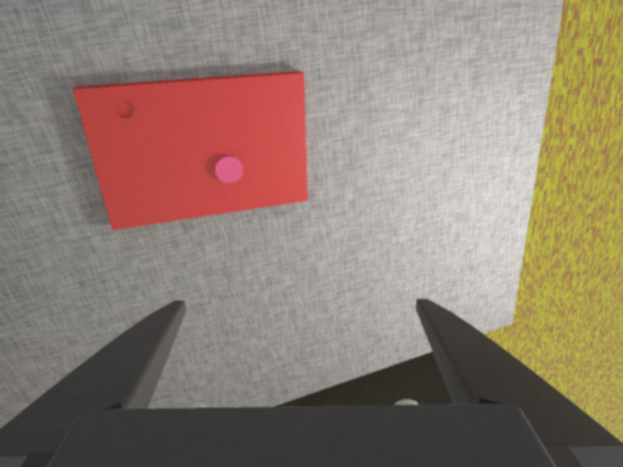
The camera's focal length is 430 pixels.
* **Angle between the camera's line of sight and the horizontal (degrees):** 57°
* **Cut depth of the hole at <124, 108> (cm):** 0.3 centimeters
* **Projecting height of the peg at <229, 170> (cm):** 0.6 centimeters
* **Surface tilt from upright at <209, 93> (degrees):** 90°
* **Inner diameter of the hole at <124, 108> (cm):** 1.6 centimeters
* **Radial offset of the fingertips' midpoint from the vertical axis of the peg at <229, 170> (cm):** 5.7 centimeters
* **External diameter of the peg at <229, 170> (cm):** 2.6 centimeters
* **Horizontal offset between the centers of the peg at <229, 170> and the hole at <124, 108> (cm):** 10.3 centimeters
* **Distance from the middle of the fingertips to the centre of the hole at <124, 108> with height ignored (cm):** 7.0 centimeters
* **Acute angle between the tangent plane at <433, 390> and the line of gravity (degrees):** 0°
